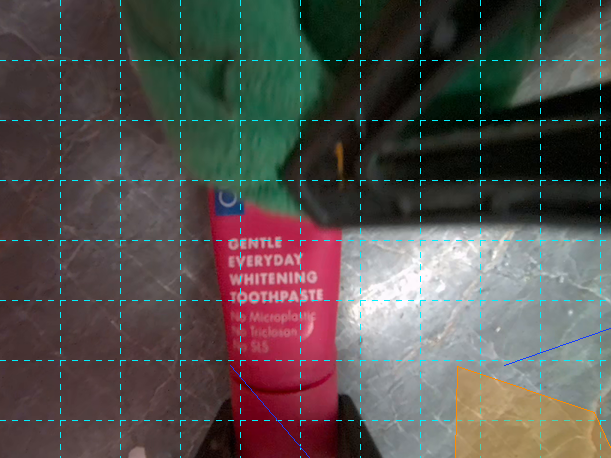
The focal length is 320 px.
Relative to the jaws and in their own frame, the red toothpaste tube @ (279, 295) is 0.2 cm left, 4.4 cm up and 0.4 cm back.
